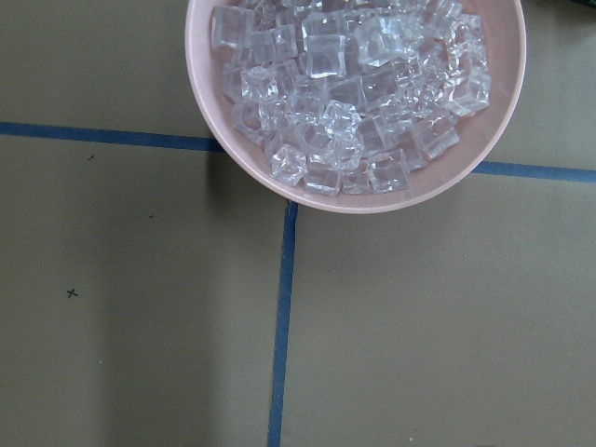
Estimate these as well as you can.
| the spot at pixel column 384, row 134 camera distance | 28.8 centimeters |
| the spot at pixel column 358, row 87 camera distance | 28.2 centimeters |
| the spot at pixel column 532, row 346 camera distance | 35.8 centimeters |
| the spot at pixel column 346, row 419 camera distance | 35.0 centimeters |
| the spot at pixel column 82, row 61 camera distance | 33.6 centimeters |
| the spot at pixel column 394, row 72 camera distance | 28.4 centimeters |
